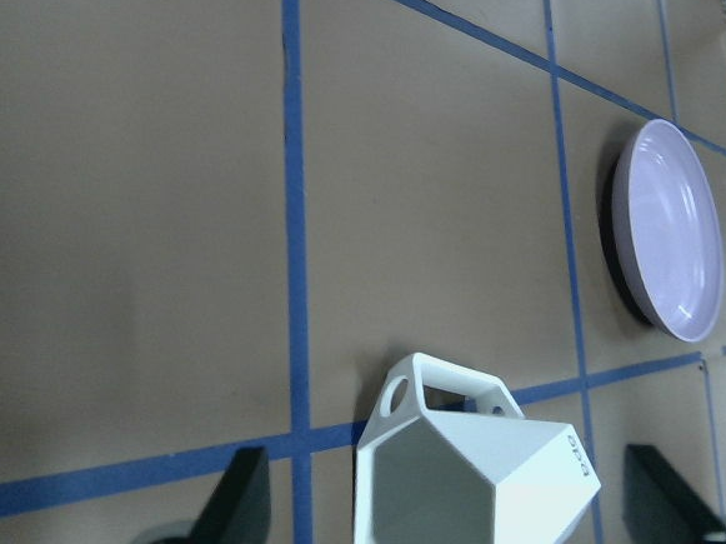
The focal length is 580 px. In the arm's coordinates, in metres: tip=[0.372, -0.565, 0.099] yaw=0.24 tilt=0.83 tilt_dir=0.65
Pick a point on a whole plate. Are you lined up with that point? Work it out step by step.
Whole plate: at (667, 238)
Going straight down, the gripper lands at: (251, 426)
Gap right in the image ≈ 0.420 m
Gap up in the image ≈ 0.134 m
Image right, in the arm's axes = (cos(yaw), sin(yaw)) = (cos(0.24), sin(0.24)) = (0.971, 0.238)
Image up, in the arm's axes = (-sin(yaw), cos(yaw)) = (-0.238, 0.971)
Move = gap right × image right + gap up × image up = 0.420 × (0.971, 0.238) + 0.134 × (-0.238, 0.971) = (0.376, 0.230) m
Goal = tip + move = (0.372, -0.565) + (0.376, 0.230) = (0.748, -0.335) m
Length of the move = √(0.376² + 0.230²) = 0.441 m
Lined up (within 0.02 m)? 0.441 ≥ 0.02, so no
